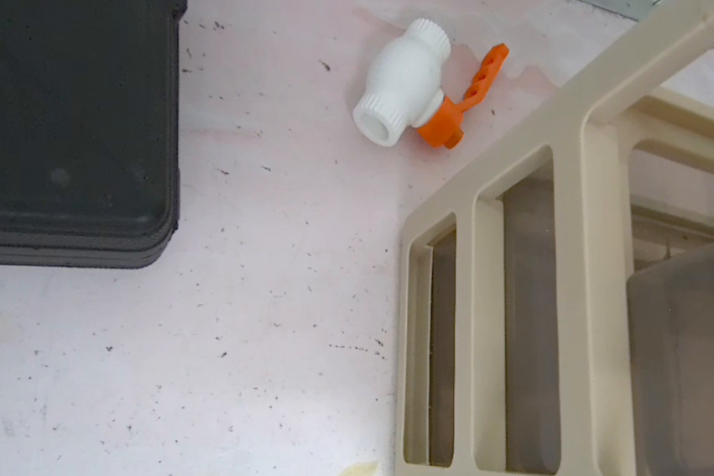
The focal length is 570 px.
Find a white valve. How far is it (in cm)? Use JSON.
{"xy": [401, 100], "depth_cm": 32.9}
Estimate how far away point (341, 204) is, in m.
0.33
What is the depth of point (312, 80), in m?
0.34
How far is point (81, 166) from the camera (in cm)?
21.6
